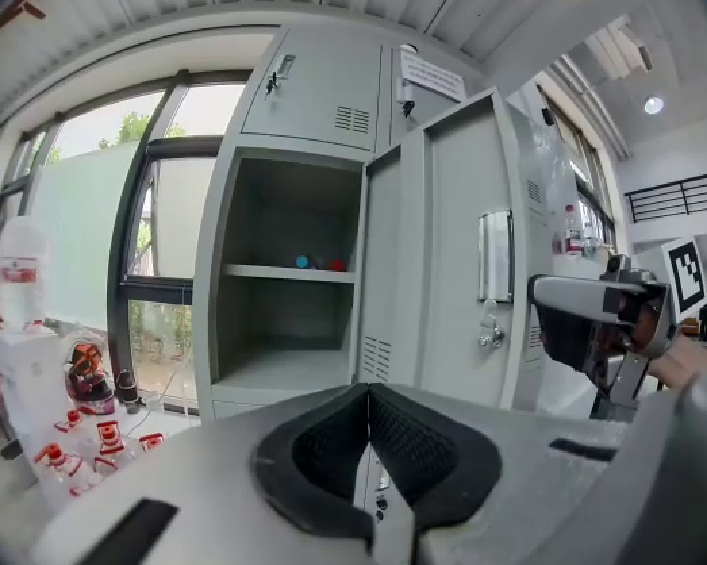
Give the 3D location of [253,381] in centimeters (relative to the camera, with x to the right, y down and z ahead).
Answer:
(-18.4, 18.1, 33.1)

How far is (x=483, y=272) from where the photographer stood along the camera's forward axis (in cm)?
18.5

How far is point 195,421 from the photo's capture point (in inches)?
32.77

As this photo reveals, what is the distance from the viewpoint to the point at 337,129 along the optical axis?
34.8 centimetres

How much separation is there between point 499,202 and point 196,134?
1.563 metres

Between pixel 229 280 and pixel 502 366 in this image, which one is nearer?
pixel 502 366

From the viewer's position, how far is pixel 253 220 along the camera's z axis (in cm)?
55.5

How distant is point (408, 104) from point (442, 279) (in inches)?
16.10

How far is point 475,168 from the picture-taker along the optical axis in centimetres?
19.4

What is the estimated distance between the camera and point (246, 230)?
490 mm

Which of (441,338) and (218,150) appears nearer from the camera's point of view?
(441,338)

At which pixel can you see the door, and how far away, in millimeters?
(450,265), 219 millimeters

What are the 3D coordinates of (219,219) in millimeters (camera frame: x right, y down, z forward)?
(-228, -107, 307)

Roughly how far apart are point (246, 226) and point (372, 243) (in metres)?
0.345

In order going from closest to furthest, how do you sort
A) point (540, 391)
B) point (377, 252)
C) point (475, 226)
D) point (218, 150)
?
1. point (475, 226)
2. point (377, 252)
3. point (540, 391)
4. point (218, 150)

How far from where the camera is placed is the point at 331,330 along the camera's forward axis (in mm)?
736

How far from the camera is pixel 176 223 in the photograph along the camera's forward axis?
0.986m

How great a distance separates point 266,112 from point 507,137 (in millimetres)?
412
